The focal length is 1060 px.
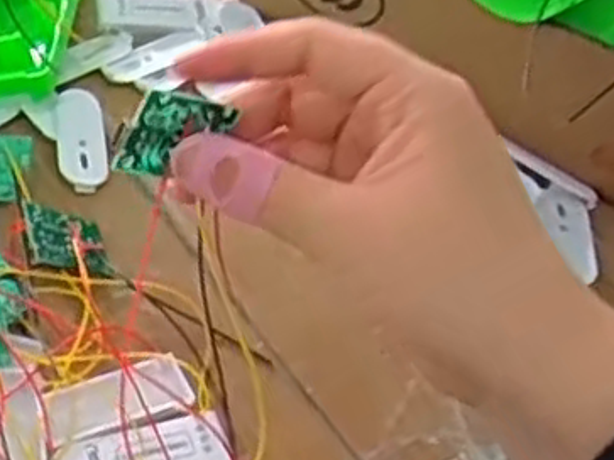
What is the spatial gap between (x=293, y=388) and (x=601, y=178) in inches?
6.27

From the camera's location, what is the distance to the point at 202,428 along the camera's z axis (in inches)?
13.25

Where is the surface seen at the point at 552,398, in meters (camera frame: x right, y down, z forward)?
(0.060, 0.043, 0.284)

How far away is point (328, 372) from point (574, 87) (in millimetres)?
143

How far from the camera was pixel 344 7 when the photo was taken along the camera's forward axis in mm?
446

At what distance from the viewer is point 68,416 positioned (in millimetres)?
334

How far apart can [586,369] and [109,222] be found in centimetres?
18.8

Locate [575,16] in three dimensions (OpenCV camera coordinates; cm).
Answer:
(9.8, -8.0, 42.3)

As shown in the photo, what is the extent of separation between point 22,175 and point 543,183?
0.203 meters

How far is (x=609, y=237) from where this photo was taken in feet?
1.425

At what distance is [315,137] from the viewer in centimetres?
32.2

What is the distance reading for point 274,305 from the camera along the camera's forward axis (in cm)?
37.2

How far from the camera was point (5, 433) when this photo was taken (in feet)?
1.000

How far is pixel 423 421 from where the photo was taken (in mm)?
358

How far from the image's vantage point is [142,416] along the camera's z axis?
1.080 ft

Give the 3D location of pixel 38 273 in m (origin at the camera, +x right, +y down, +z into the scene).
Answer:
(-0.093, 0.015, 0.357)

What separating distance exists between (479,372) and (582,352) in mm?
26
